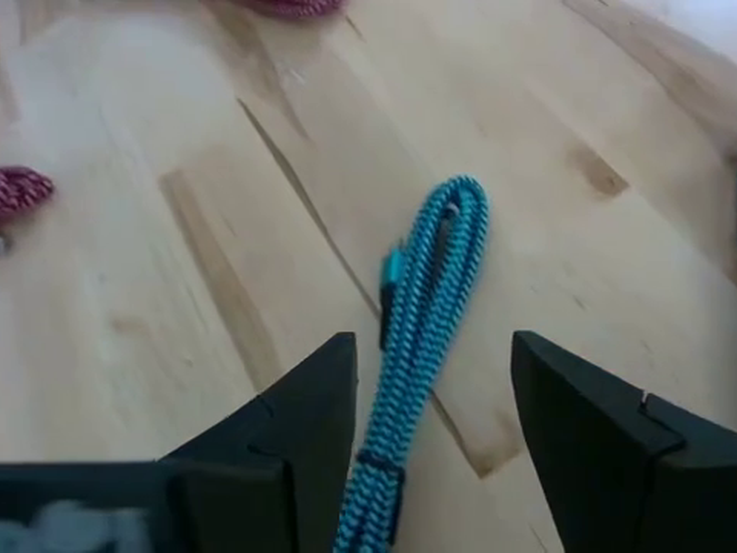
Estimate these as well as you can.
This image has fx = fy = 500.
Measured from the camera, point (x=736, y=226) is thirteen centimetres away.
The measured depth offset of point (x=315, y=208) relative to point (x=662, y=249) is four centimetres.
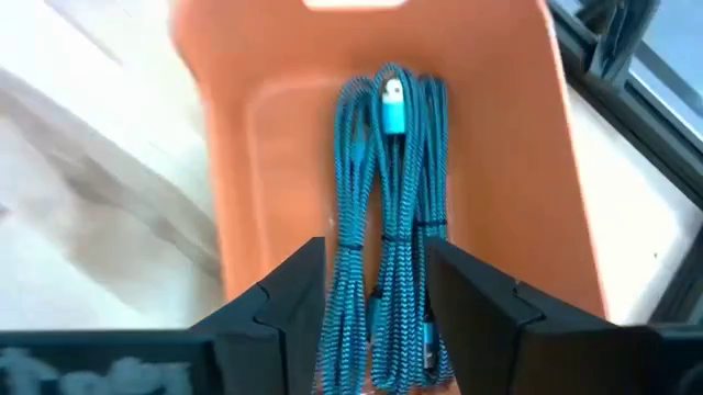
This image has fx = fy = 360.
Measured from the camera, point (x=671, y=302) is twenty-three centimetres away.
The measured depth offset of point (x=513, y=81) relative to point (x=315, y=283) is eight centimetres.
